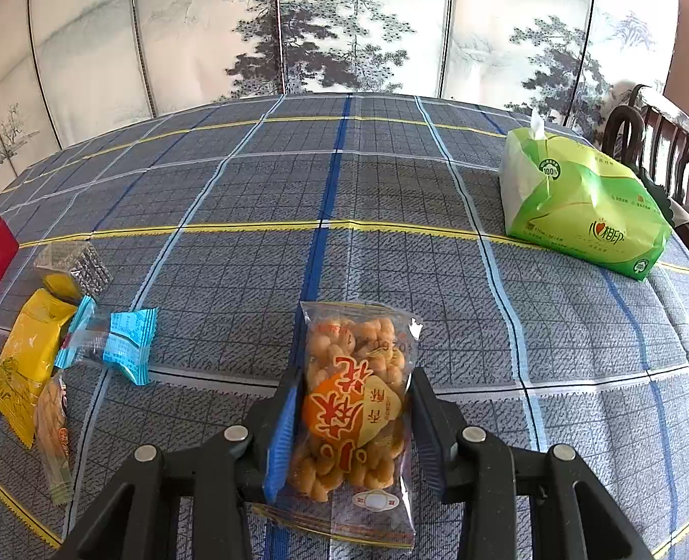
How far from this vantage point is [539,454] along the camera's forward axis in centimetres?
6.4

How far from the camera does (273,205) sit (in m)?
0.211

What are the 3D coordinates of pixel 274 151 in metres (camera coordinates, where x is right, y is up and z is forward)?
(-0.067, 0.124, 0.275)

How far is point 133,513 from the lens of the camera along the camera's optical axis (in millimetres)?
41

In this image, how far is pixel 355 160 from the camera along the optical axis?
0.258m

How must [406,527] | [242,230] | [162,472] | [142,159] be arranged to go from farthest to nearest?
[142,159] > [242,230] > [406,527] > [162,472]

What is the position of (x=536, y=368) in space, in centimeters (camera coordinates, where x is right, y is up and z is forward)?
(9.2, -4.2, 12.4)

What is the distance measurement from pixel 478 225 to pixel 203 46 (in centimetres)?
97.1

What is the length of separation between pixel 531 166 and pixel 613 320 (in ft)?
0.370

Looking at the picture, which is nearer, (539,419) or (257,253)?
(539,419)

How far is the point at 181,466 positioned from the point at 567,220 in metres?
0.224

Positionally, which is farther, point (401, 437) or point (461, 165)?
point (461, 165)

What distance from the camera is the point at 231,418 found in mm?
113

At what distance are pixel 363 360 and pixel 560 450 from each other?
7.3 cm

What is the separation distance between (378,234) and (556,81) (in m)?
1.086

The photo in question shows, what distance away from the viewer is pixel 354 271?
0.552 feet

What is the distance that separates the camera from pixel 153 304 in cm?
15.3

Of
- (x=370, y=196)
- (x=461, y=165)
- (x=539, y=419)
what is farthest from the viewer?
(x=461, y=165)

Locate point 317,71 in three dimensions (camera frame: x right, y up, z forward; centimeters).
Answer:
(-8.3, 61.1, 76.2)

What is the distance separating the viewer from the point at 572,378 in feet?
0.388

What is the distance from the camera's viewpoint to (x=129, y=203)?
0.230m

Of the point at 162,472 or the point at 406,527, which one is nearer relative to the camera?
the point at 162,472

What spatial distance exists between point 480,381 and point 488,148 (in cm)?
27.6
